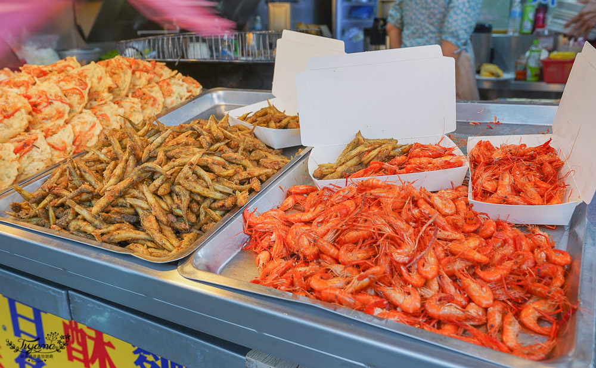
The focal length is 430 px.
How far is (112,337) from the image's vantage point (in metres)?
1.74

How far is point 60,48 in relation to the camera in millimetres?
5820

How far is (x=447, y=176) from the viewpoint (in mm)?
1862

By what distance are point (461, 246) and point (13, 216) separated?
1994 millimetres

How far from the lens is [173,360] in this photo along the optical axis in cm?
155

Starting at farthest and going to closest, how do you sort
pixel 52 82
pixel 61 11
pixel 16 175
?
pixel 61 11
pixel 52 82
pixel 16 175

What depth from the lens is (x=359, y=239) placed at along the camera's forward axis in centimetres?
144

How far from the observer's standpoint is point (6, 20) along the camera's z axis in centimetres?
247

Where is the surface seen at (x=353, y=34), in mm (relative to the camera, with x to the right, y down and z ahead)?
(1158, -3108, 8922)

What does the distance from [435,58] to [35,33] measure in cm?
544

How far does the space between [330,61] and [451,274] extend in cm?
123

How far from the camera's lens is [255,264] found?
1671 mm

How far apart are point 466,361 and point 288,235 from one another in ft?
2.55

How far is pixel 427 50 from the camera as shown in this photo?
216cm

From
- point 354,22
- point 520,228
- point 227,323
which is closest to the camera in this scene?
point 227,323

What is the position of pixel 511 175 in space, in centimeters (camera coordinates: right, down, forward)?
(90, -4, 182)

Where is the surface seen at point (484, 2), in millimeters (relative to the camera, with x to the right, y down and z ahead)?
(3303, -3213, 7590)

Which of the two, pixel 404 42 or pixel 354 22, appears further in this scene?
pixel 354 22

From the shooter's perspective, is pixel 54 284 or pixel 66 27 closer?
pixel 54 284

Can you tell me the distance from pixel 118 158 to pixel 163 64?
213cm

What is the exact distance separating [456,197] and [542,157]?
55 centimetres

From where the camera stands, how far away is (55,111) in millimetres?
2914
